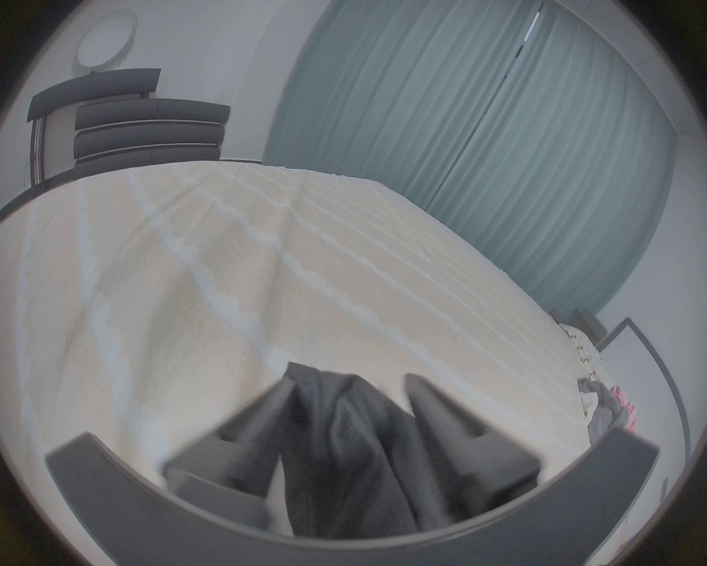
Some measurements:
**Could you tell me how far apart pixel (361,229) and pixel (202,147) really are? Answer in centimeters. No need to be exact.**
Roughly 175 centimeters in a straight line.

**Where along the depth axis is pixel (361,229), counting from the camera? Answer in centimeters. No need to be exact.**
31 centimeters from the camera.

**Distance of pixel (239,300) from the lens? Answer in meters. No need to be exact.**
Looks like 0.11 meters.

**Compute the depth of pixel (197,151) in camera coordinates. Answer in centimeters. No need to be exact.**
Close to 106 centimeters.

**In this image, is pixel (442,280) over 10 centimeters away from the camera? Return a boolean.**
True

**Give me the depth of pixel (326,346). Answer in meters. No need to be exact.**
Around 0.12 meters.

